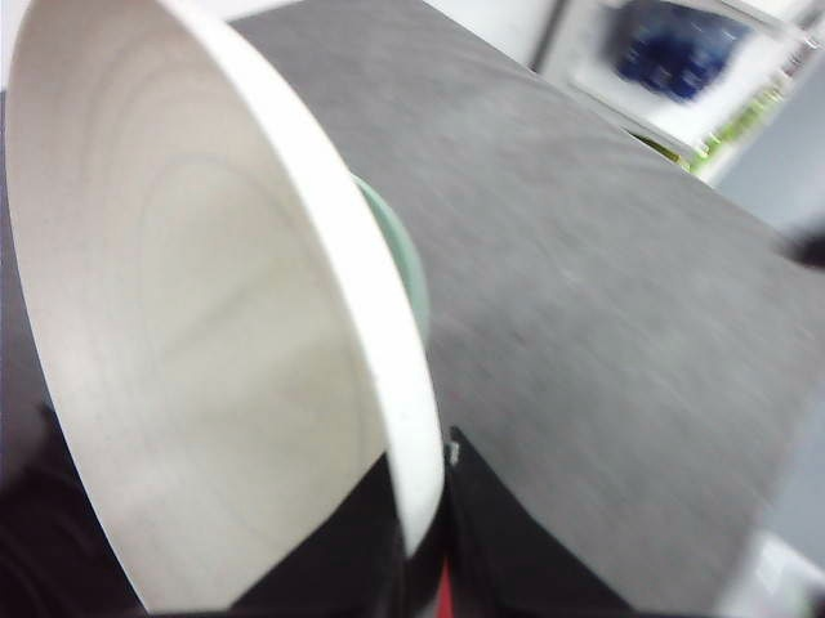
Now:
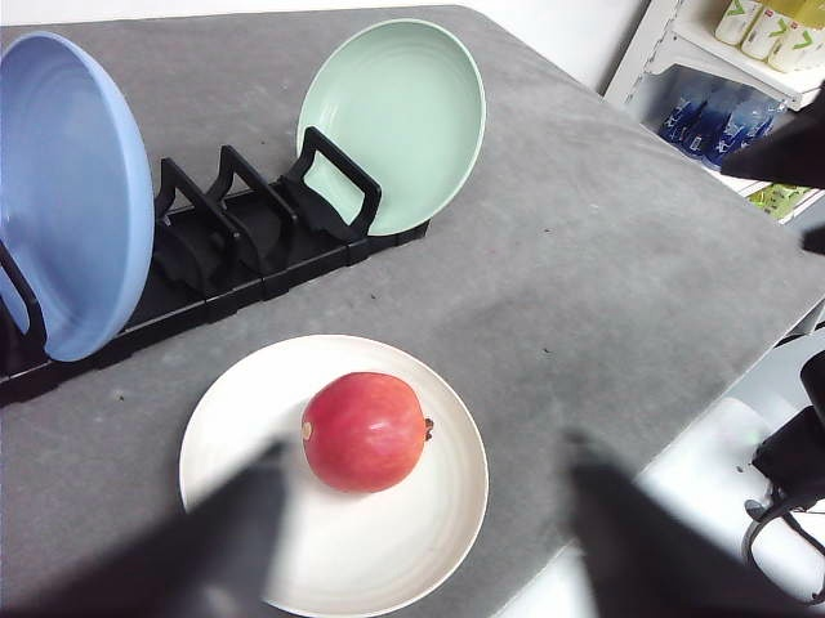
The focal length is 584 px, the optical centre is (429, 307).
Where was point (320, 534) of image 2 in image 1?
out of view
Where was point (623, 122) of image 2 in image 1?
[591, 128]
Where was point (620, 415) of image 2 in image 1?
out of view
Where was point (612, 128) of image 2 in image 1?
[578, 138]
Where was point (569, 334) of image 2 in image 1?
[567, 513]
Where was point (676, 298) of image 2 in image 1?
[687, 403]
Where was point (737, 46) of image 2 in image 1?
out of view
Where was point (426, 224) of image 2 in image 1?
hidden
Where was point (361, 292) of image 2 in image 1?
hidden
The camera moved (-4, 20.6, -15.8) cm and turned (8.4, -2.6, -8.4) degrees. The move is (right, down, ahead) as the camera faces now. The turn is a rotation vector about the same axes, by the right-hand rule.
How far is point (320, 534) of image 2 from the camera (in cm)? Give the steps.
Same point in image 1: out of view, so can't triangulate
Estimated depth ≈ 37.0 cm
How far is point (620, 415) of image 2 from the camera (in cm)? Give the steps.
Same point in image 1: out of view, so can't triangulate
Estimated depth ≈ 51.3 cm
